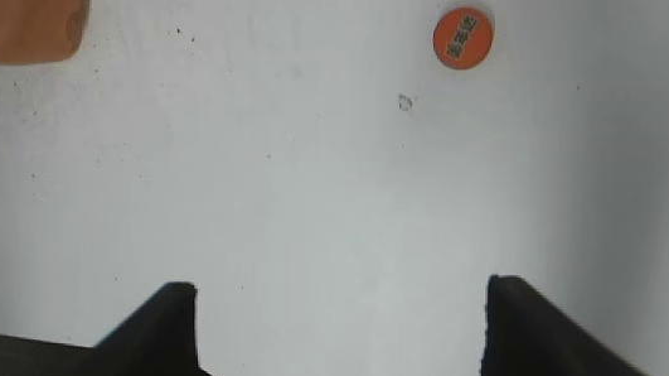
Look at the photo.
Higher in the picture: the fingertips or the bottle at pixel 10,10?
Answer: The bottle at pixel 10,10
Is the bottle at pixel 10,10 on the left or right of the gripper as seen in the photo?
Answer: Left
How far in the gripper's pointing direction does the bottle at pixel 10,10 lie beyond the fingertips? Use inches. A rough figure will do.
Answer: 9 inches
